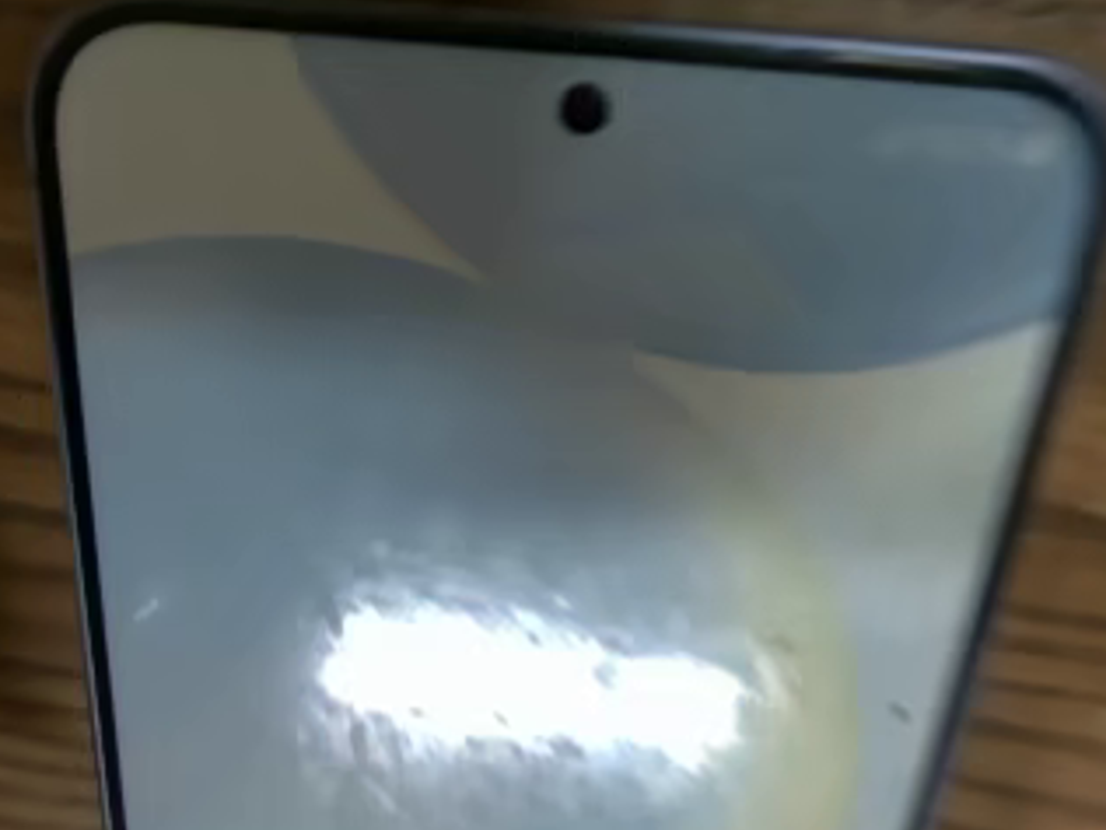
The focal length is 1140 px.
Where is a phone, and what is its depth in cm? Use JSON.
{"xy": [565, 309], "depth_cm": 9.0}
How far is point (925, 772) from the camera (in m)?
0.111
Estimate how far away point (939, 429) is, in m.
0.095
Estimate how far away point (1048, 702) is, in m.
0.109
